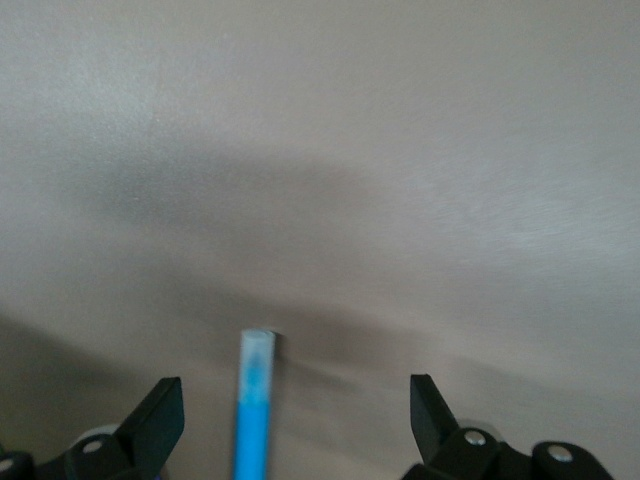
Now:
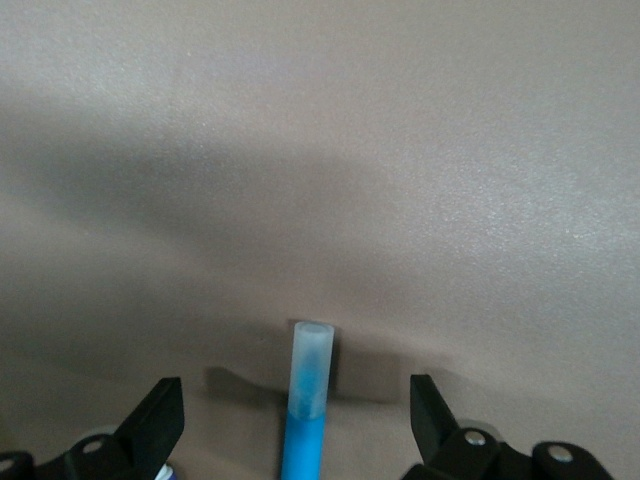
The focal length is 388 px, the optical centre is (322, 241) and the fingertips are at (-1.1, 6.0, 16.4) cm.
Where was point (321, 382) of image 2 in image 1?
[263, 377]
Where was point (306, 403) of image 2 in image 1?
[251, 394]
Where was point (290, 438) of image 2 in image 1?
[239, 426]
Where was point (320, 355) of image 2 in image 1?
[263, 356]
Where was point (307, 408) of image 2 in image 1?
[252, 398]
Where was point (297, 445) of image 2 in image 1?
[244, 433]
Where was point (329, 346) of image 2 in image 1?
[270, 348]
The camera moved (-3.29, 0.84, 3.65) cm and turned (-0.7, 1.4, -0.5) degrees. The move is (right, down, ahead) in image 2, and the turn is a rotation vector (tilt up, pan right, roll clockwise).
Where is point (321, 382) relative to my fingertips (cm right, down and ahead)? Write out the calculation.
Match in image 1: (263, 377)
Lens distortion: small
With the camera's turn undone = (263, 377) rotated by (0.7, -1.4, 0.5) degrees = (252, 372)
Parallax in x = 252 − 321 = -69 px
Pixels from centre = 252 − 322 = -70 px
Depth = (focal length × move right − pixels from centre × move ahead) / parallax = (388 × (-3.29) − (-70) × 3.65) / (-69) = (-1276.52 − (-255.5)) / (-69) = -1021.02 / (-69) = 14.8 cm
Right of the camera = (x − centre x) × depth / focal length = (321 − 322) × 14.8 / 388 = 0.0 cm
Down from the camera = (y − centre y) × depth / focal length = (382 − 241) × 14.8 / 388 = 5.4 cm
From the fingertips = (right, down, depth) − fingertips = (0.0, 5.4, 14.8) − (-1.1, 6.0, 16.4) = (1.1, -0.6, -1.6) cm
Between the fingers? yes
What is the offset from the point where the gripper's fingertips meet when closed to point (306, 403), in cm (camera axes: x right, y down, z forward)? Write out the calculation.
Match in image 1: (251, 394)
Lens distortion: small
With the camera's turn undone = (251, 394) rotated by (0.7, -1.4, 0.5) degrees = (240, 389)
Parallax in x = 240 − 306 = -66 px
Pixels from centre = 240 − 322 = -82 px
Depth = (focal length × move right − pixels from centre × move ahead) / parallax = (388 × (-3.29) − (-82) × 3.65) / (-66) = (-1276.52 − (-299.3)) / (-66) = -977.22 / (-66) = 14.8 cm
Right of the camera = (x − centre x) × depth / focal length = (306 − 322) × 14.8 / 388 = -0.6 cm
Down from the camera = (y − centre y) × depth / focal length = (403 − 241) × 14.8 / 388 = 6.2 cm
From the fingertips = (right, down, depth) − fingertips = (-0.6, 6.2, 14.8) − (-1.1, 6.0, 16.4) = (0.5, 0.2, -1.6) cm
Between the fingers? yes
